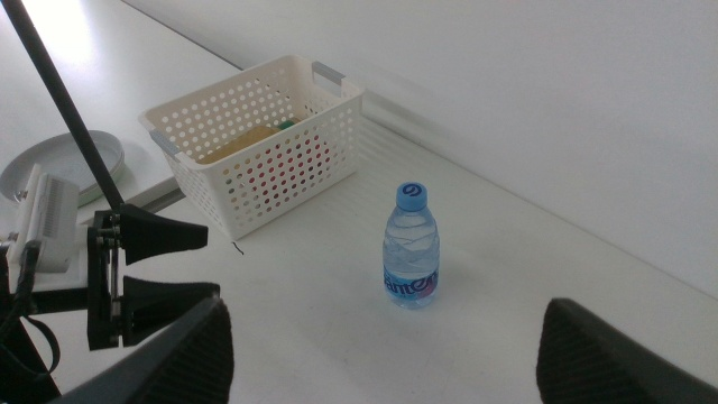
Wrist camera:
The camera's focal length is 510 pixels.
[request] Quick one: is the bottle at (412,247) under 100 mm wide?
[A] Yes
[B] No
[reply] A
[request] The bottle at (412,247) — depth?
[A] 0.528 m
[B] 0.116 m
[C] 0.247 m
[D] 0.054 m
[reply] A
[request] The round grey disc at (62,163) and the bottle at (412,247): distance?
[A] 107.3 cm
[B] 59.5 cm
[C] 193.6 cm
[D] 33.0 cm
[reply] B
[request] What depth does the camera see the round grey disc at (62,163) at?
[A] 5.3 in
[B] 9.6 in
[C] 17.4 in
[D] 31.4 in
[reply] D
